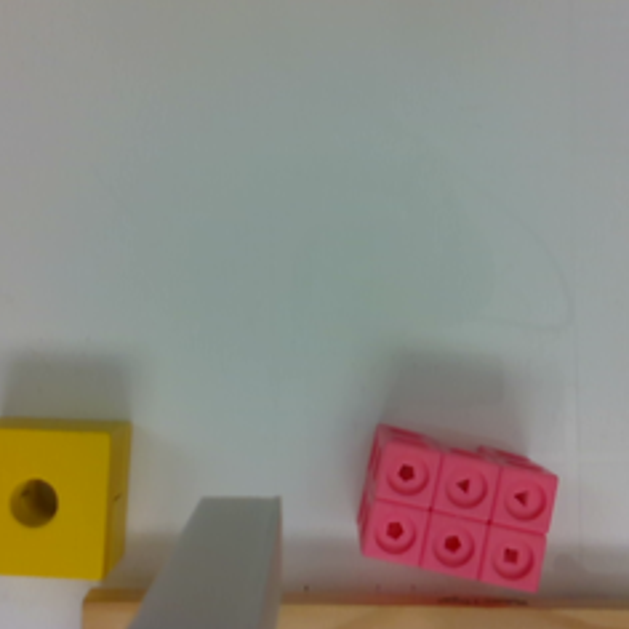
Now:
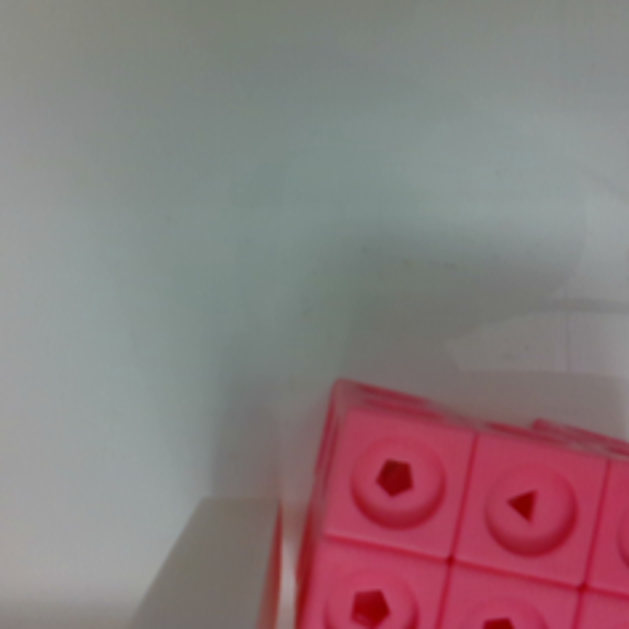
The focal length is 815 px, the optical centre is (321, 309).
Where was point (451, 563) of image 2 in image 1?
[431, 510]
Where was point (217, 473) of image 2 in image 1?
[317, 470]
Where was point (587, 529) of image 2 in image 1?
[491, 496]
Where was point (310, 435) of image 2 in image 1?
[364, 452]
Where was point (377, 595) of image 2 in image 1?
[397, 524]
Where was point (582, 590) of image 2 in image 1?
[489, 523]
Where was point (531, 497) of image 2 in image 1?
[467, 481]
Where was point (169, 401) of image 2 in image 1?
[293, 433]
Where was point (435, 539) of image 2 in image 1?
[424, 500]
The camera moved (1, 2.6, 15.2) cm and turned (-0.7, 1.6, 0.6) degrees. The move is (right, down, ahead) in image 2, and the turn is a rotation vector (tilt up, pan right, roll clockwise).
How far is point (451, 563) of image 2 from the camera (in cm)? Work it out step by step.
Match in image 1: (431, 510)
Lens distortion: small
Corrected for the turn = (431, 510) rotated by (0.7, -1.6, -0.6) degrees = (410, 498)
Parallax in y = 498 - 563 = -65 px
Pixels from centre = 498 - 309 = 189 px
Depth = (focal length * move down - pixels from centre * move ahead) / parallax = (815 * 2.6 - 189 * 15.2) / (-65) = (2119 - 2872.8) / (-65) = -753.8 / (-65) = 11.6 cm
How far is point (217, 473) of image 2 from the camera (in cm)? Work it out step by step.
Match in image 1: (317, 470)
Lens distortion: small
Corrected for the turn = (317, 470) rotated by (0.7, -1.6, -0.6) degrees = (296, 460)
Parallax in x = 296 - 217 = 79 px
Pixels from centre = 296 - 321 = -25 px
Depth = (focal length * move right - pixels from centre * move ahead) / parallax = (815 * 1 - (-25) * 15.2) / 79 = (815 - (-380)) / 79 = 1195 / 79 = 15.1 cm
